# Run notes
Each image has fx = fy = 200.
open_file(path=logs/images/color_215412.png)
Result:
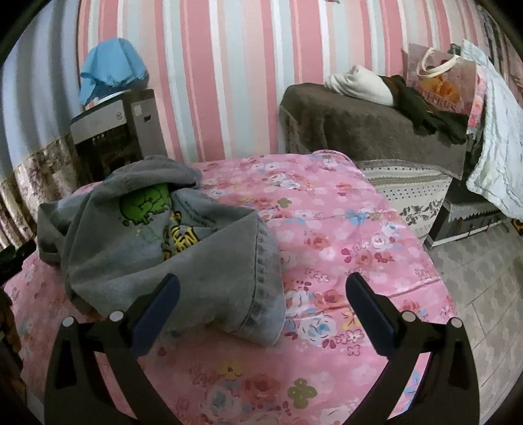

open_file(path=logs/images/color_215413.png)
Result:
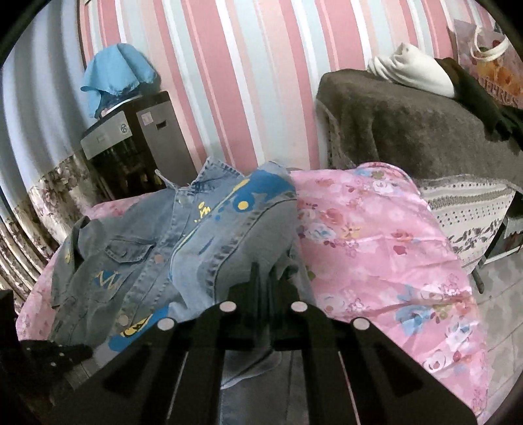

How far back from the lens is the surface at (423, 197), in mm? 362 mm.
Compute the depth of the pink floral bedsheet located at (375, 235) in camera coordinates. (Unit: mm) 232 mm.
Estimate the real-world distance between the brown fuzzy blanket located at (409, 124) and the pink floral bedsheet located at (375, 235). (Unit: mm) 243 mm.
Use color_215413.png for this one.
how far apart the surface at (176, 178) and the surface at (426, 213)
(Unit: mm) 880 mm.
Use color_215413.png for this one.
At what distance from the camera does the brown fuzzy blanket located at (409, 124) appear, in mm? 276 mm.
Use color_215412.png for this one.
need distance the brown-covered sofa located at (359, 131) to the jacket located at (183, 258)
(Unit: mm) 558 mm.
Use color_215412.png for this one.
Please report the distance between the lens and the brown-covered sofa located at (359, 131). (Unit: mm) 498 mm.
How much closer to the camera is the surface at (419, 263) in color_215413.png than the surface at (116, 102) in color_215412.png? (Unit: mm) 349 mm.
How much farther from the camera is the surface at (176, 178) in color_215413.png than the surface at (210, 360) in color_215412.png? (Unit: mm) 663 mm.
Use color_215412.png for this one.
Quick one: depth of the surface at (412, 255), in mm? 234 mm.
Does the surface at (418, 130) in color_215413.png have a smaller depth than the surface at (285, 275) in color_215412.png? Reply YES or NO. NO.
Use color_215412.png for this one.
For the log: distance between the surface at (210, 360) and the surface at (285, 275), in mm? 133 mm.
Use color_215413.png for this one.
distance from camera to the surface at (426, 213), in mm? 238 mm.
